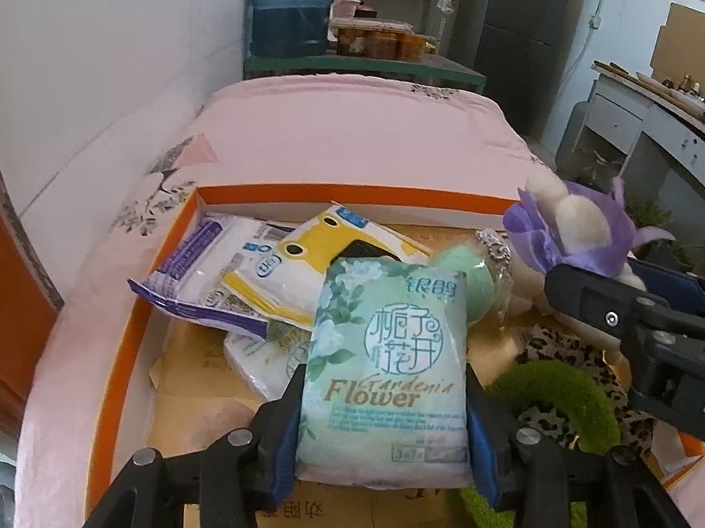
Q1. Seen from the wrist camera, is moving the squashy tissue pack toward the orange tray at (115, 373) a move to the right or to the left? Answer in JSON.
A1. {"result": "left"}

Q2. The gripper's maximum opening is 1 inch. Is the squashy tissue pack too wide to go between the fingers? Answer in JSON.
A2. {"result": true}

